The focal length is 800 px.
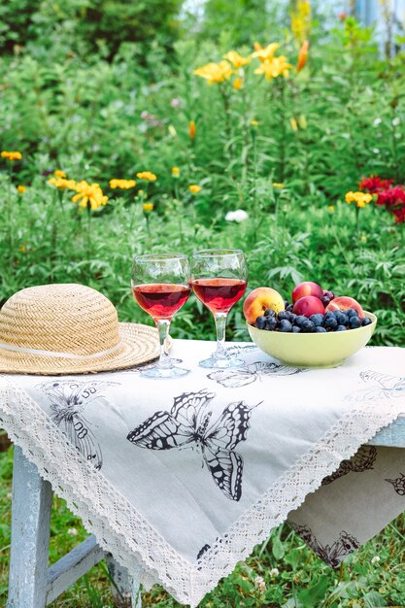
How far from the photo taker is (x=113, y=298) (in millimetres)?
3445

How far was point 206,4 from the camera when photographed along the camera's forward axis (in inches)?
429

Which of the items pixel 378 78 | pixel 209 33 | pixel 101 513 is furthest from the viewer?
pixel 209 33

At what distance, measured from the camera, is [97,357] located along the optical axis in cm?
183

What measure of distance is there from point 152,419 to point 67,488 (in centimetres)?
25

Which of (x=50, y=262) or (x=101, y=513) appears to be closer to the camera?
(x=101, y=513)

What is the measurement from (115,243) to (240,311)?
2.04 feet

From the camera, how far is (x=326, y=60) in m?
5.14

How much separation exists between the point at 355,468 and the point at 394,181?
259 centimetres

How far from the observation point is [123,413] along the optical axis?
1567 millimetres

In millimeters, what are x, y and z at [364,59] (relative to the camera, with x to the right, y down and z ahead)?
(1112, -1674, 5473)

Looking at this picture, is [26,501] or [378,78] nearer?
[26,501]

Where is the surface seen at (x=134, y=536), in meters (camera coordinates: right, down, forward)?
(-0.13, 0.46, 1.58)

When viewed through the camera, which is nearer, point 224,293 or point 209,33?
point 224,293

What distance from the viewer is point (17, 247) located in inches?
142

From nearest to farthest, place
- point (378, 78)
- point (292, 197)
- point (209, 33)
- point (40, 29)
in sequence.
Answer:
1. point (292, 197)
2. point (378, 78)
3. point (40, 29)
4. point (209, 33)

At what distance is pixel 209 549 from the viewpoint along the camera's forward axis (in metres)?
1.56

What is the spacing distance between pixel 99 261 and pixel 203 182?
102cm

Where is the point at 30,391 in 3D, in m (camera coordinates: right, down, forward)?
(-0.36, 0.18, 1.65)

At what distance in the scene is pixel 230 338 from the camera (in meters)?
3.25

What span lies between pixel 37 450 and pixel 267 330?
54 cm

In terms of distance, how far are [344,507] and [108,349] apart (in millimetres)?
650

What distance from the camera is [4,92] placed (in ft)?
18.0
